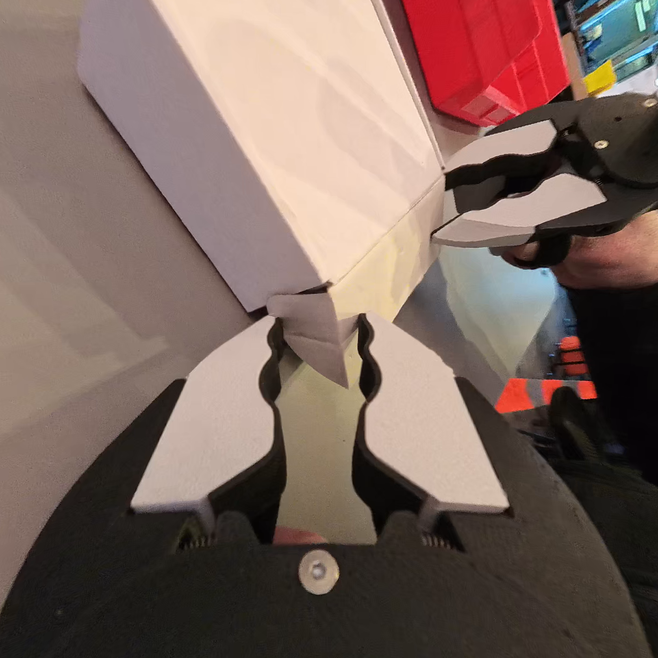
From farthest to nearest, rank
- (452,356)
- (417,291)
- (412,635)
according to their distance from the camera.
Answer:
(452,356) > (417,291) > (412,635)

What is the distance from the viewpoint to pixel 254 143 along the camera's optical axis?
0.107 metres

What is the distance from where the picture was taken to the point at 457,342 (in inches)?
12.26

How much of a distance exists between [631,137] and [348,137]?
0.179 metres

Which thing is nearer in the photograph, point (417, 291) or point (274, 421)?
point (274, 421)

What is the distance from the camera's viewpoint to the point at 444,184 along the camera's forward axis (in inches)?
8.96

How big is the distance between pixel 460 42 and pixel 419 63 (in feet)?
0.150

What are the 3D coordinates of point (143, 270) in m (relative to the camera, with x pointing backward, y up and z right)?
(-0.123, 0.022, -0.070)

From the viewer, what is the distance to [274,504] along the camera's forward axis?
5.58 inches

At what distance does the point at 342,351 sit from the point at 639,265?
0.239 meters

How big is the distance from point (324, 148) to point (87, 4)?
0.082 m

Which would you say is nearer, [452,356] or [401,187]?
[401,187]

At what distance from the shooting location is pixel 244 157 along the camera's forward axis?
10.4 centimetres

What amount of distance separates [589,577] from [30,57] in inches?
7.94

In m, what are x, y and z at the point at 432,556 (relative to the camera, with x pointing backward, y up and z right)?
(-0.049, -0.035, 0.016)

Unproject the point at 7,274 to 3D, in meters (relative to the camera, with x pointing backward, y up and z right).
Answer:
(-0.096, 0.016, -0.096)

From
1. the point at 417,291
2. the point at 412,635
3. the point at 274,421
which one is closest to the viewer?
the point at 412,635

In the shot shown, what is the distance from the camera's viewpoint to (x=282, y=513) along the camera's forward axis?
5.68 inches

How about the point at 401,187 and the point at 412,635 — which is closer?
the point at 412,635

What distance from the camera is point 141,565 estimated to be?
1.98 inches

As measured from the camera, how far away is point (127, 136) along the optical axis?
124 mm

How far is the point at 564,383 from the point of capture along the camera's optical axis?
53.13 inches

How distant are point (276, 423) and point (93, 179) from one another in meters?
0.113
